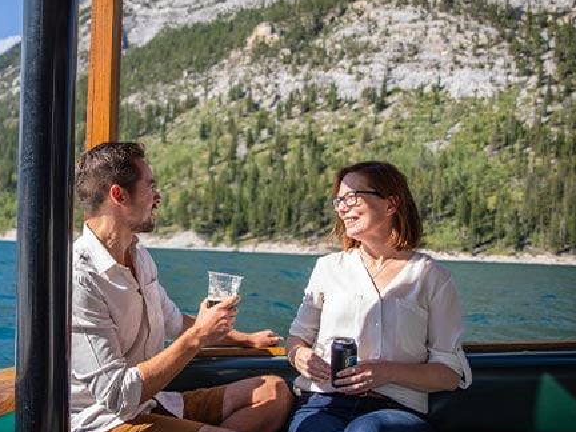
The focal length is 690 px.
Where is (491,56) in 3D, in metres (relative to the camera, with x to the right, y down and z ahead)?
(13.28, -10.52, 47.78)

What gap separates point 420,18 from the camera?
49.3 meters

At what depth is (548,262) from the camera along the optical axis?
4135 centimetres

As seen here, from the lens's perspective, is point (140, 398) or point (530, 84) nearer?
point (140, 398)

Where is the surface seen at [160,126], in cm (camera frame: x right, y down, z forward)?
(-963, -681, 5173)

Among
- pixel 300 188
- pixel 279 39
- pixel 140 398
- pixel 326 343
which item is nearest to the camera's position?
pixel 140 398

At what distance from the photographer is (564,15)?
47.8m

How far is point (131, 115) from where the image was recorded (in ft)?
169

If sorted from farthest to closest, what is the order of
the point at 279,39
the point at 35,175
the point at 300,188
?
the point at 279,39, the point at 300,188, the point at 35,175

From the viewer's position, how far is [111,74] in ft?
7.36

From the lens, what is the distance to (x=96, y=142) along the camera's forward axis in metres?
2.16

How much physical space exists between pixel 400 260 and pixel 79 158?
33.3 inches

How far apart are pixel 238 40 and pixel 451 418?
54.2m

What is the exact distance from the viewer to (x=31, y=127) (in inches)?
30.9

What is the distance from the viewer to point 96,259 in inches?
56.9

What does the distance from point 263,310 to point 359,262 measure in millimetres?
22479

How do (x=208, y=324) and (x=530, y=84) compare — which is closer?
(x=208, y=324)

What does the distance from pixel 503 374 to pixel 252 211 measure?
137 feet

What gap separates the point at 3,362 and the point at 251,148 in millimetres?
36084

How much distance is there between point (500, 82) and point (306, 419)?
4812 centimetres

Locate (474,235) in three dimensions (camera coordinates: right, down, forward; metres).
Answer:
(10.29, 1.08, 40.32)

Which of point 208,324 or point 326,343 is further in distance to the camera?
point 326,343

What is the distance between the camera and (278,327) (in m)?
19.7
